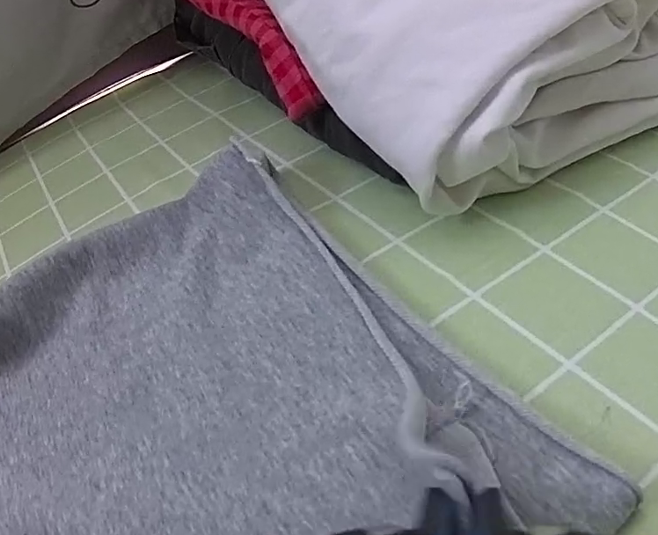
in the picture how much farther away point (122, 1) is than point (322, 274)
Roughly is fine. Estimated 7 inches.
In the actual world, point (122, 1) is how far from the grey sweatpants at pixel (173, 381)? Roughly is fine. My estimate is 13 inches.
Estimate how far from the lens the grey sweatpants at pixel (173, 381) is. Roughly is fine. Around 9 inches.
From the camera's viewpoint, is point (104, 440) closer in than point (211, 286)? Yep
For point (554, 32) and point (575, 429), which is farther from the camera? Looks like point (554, 32).
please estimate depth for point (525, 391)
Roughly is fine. About 8 inches from the camera.
